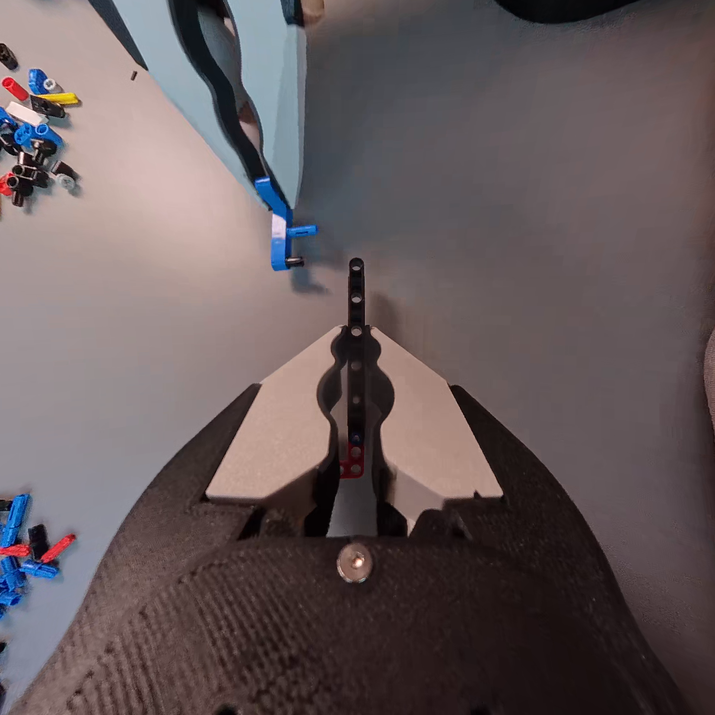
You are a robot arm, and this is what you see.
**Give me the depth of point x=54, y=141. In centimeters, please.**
17.8 cm

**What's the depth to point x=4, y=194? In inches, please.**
7.0 in

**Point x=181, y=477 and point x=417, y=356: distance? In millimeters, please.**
119 mm

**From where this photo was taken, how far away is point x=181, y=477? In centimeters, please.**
6.8 cm

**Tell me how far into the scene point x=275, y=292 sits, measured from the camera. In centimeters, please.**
16.6 cm

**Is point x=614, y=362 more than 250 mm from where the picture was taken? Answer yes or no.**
no

